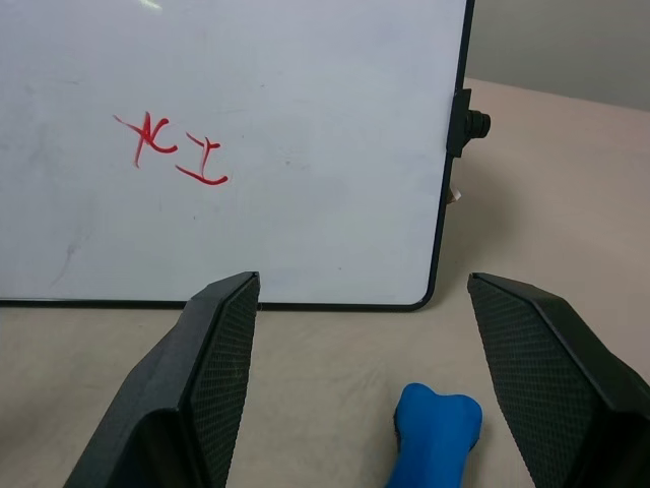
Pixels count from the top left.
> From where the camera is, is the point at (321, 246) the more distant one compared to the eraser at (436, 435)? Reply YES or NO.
YES.
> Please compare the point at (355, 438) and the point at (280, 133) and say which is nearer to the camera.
point at (355, 438)
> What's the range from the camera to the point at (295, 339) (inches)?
8.4
